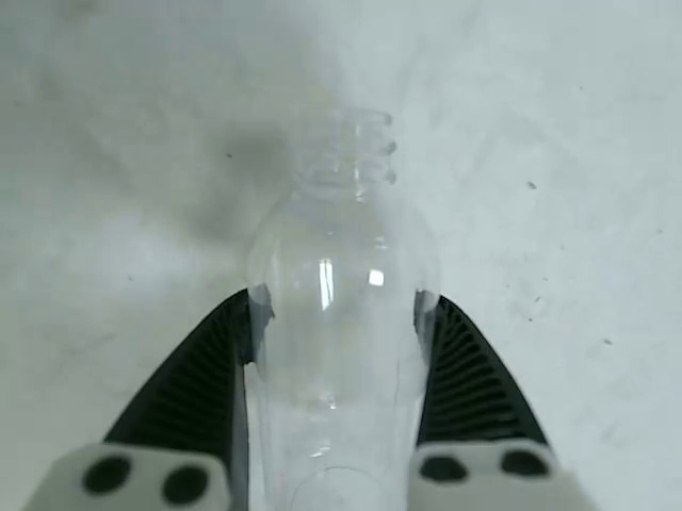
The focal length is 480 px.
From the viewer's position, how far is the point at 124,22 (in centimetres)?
11.7

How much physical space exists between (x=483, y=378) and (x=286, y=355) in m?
0.065

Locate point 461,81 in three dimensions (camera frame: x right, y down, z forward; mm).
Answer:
(30, -47, 128)

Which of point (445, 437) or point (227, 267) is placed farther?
point (227, 267)

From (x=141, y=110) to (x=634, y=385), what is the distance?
18.1 cm

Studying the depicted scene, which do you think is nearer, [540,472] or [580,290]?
[540,472]

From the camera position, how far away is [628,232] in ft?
0.487

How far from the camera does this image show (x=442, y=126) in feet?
0.433

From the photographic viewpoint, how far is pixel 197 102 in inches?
4.90

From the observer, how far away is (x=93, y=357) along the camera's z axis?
14.9 cm

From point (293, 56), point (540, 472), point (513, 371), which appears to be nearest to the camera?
point (540, 472)

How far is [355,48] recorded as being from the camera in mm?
123

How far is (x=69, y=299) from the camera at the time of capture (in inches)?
5.56

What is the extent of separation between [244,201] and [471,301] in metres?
0.076

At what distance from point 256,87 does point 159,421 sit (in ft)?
0.273

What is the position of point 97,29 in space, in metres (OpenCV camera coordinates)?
(-0.061, -0.055, 0.117)

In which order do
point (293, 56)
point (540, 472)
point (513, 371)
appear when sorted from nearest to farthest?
point (540, 472) → point (293, 56) → point (513, 371)

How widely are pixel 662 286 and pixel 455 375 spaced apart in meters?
0.098

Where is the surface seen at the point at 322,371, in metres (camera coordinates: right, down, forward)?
(-0.009, 0.035, 0.148)

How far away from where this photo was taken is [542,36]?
0.126 meters

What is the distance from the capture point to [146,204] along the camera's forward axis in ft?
0.436

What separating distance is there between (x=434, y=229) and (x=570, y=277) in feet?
0.158

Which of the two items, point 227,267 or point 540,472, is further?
point 227,267
